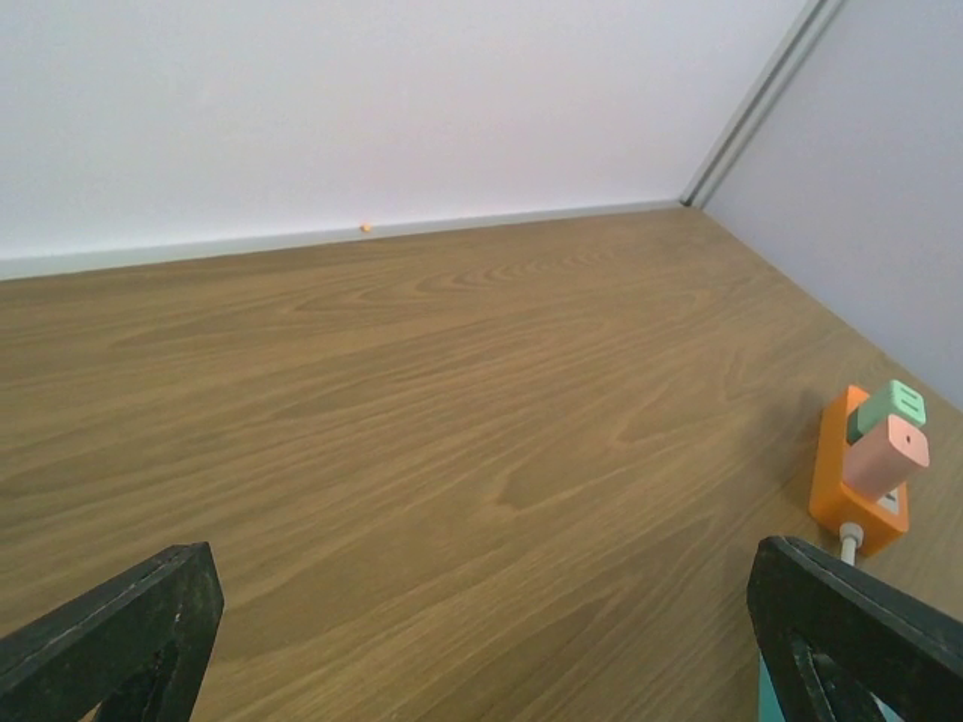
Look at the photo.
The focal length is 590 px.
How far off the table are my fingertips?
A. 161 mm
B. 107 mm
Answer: A
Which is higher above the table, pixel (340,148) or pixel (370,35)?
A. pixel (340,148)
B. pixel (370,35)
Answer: B
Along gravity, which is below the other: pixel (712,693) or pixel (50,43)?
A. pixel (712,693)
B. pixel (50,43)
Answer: A
